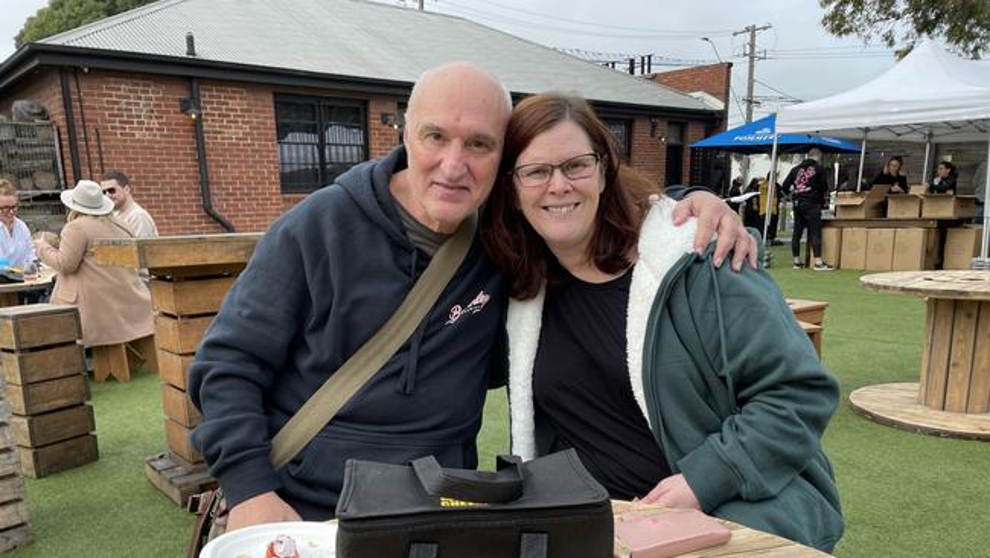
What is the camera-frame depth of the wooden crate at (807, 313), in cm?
444.9
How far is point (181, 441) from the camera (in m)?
3.465
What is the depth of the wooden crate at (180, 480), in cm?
336.6
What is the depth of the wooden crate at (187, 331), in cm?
322.5
